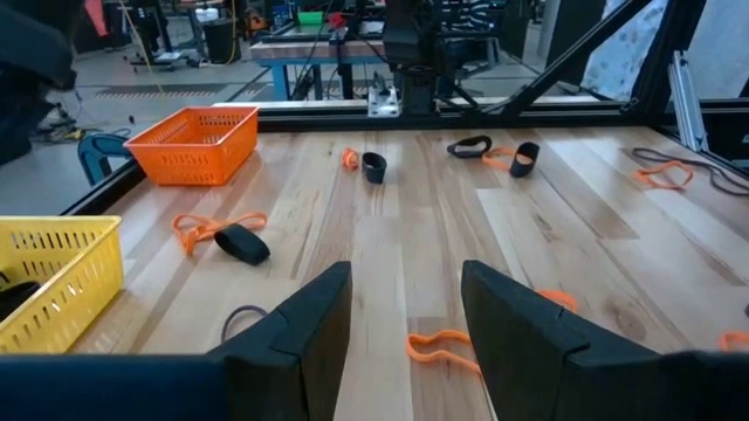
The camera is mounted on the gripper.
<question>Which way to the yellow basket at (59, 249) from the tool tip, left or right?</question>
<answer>left</answer>
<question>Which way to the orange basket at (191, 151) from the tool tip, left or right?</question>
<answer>left</answer>
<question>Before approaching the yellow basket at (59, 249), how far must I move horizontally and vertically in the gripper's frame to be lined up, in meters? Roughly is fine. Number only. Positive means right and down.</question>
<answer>(-0.26, 0.07)</answer>
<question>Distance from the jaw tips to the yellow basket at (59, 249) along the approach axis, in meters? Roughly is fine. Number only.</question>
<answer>0.17</answer>
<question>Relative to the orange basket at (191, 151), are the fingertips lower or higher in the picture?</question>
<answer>lower</answer>
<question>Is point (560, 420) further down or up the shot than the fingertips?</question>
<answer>down</answer>
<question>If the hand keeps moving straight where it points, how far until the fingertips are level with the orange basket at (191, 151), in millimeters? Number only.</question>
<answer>328</answer>
